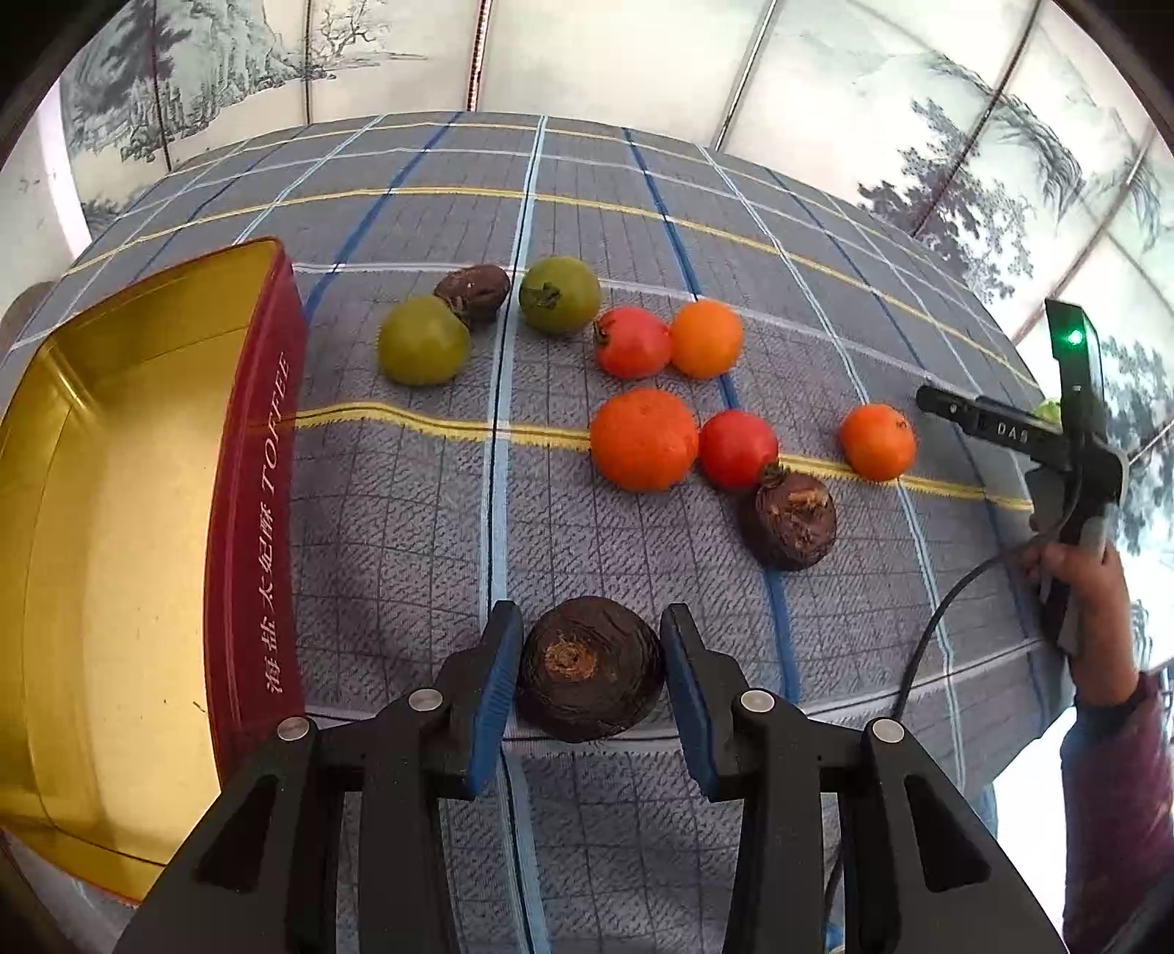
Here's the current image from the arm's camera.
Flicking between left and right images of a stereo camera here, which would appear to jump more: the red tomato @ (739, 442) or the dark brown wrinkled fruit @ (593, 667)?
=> the dark brown wrinkled fruit
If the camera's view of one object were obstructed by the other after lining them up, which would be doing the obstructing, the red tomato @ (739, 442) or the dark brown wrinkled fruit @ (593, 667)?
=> the dark brown wrinkled fruit
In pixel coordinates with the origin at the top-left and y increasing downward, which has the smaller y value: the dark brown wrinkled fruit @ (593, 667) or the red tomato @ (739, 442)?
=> the red tomato
